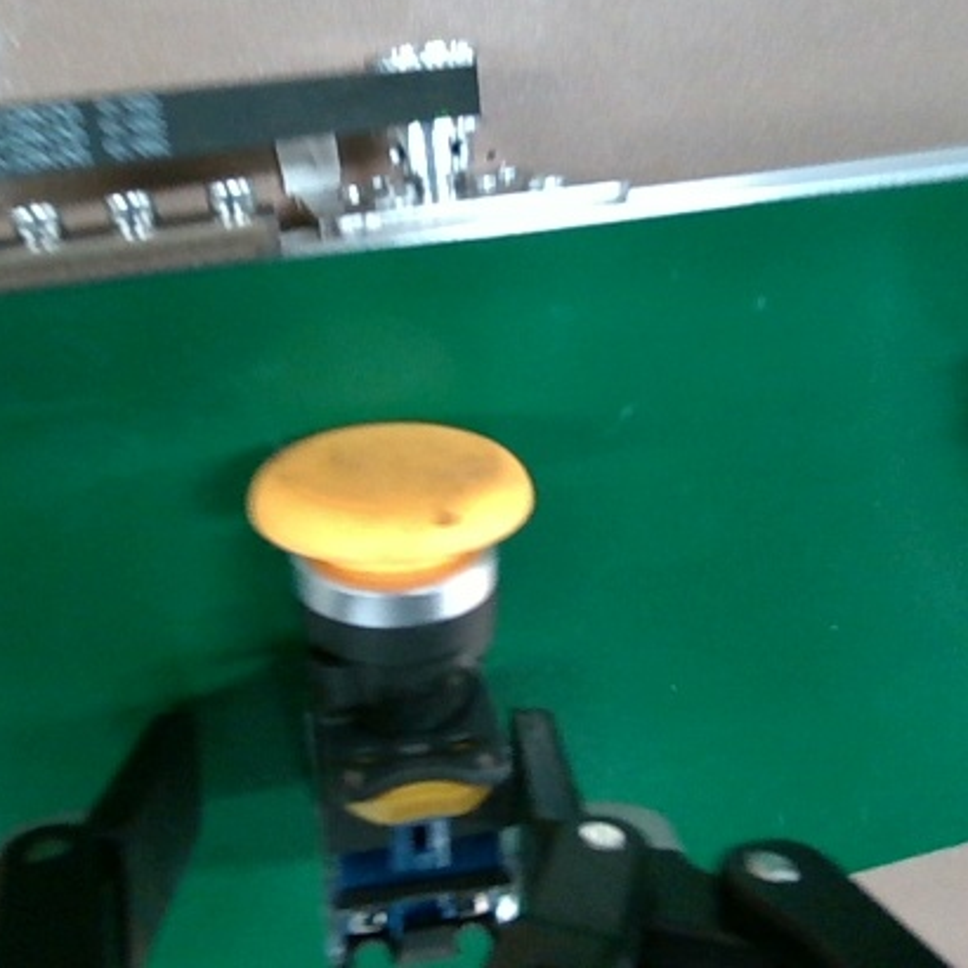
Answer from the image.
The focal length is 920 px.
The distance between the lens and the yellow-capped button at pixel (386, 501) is 128 mm.
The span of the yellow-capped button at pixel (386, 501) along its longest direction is 41 mm.
